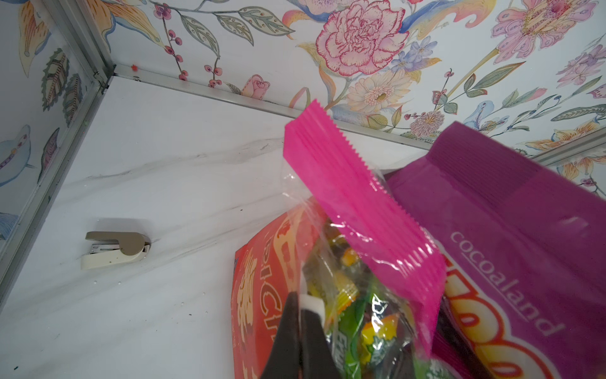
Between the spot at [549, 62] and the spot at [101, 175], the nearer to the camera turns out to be the spot at [101, 175].
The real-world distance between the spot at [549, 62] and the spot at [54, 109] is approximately 90cm.
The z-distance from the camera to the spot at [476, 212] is 12cm.
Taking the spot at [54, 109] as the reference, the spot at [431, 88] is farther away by 15cm.
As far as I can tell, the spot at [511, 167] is 11cm from the camera.
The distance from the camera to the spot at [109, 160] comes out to 32cm.
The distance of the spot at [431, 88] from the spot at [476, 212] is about 46cm.
